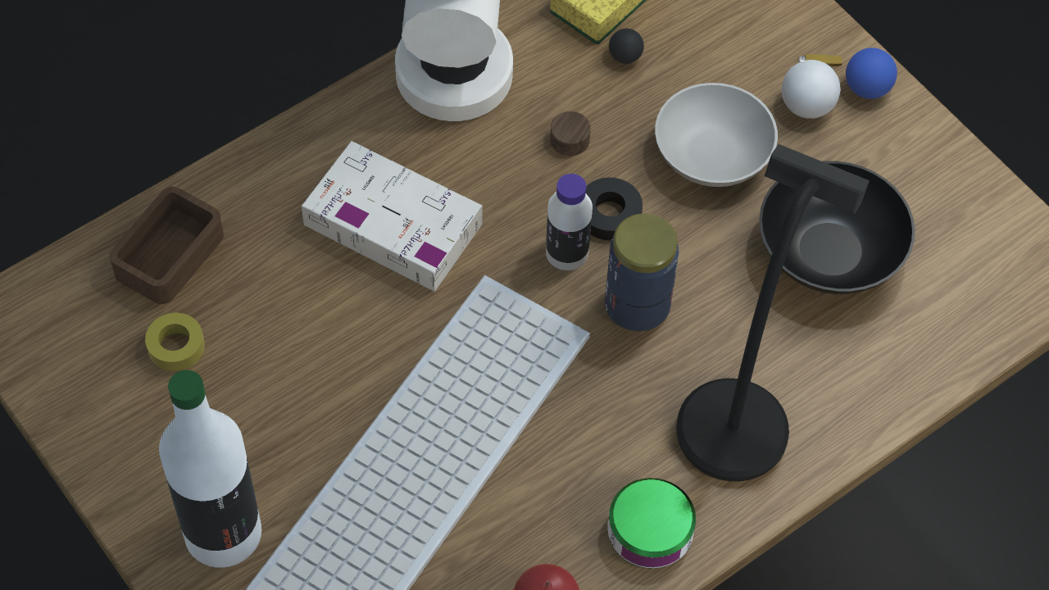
the spot at (974, 329) depth value:
7.1 feet.
depth to the bottle at (569, 224):
7.0 feet.
the spot at (138, 179) to the keyboard at (429, 448) depth separation:
3.4 feet.
the box at (392, 215) distance from lens:
7.2 feet.
depth at the can at (651, 523):
6.6 feet.
the spot at (493, 62) to the spot at (974, 329) straight line:
2.0 feet.
the spot at (106, 105) depth from viewpoint:
10.4 feet.
